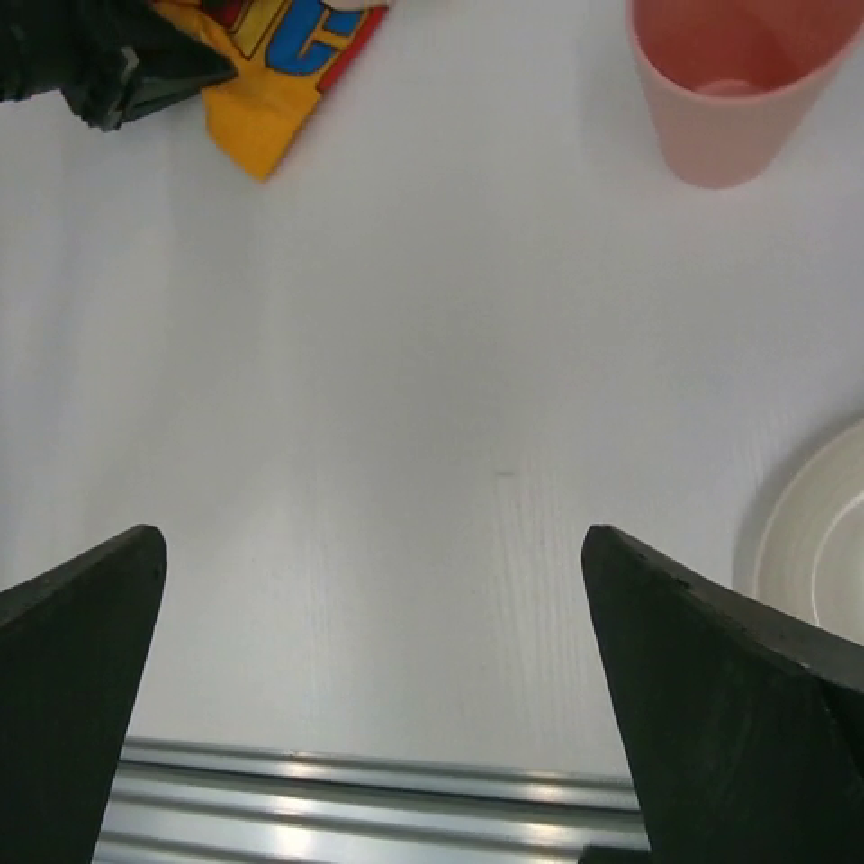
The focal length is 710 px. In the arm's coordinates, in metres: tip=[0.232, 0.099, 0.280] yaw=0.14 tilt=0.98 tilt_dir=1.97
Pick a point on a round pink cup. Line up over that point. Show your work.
Round pink cup: pixel (735, 71)
Spot straight below the gripper: (548, 500)
Error right in the image: about 0.100 m
Error up in the image: about 0.223 m
Image right, in the arm's axes = (cos(yaw), sin(yaw)) = (cos(0.14), sin(0.14)) = (0.990, 0.140)
Image up, in the arm's axes = (-sin(yaw), cos(yaw)) = (-0.140, 0.990)
Move = error right * image right + error up * image up = 0.100 * (0.990, 0.140) + 0.223 * (-0.140, 0.990) = (0.068, 0.235) m
New position = tip + move = (0.232, 0.099) + (0.068, 0.235) = (0.300, 0.334) m
Length of the move = sqrt(0.068^2 + 0.235^2) = 0.245 m
Already lined up (within 0.02 m)? 0.245 >= 0.02, so no
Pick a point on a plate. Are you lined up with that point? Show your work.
Plate: pixel (863, 544)
Spot straight below the gripper: (548, 500)
Error right in the image: about 0.153 m
Error up in the image: about -0.020 m
Image right, in the arm's axes = (cos(yaw), sin(yaw)) = (cos(0.14), sin(0.14)) = (0.990, 0.140)
Image up, in the arm's axes = (-sin(yaw), cos(yaw)) = (-0.140, 0.990)
Move = error right * image right + error up * image up = 0.153 * (0.990, 0.140) + (-0.020) * (-0.140, 0.990) = (0.154, 0.002) m
New position = tip + move = (0.232, 0.099) + (0.154, 0.002) = (0.386, 0.101) m
Length of the move = sqrt(0.154^2 + 0.002^2) = 0.154 m
Lined up (within 0.02 m)? 0.154 >= 0.02, so no
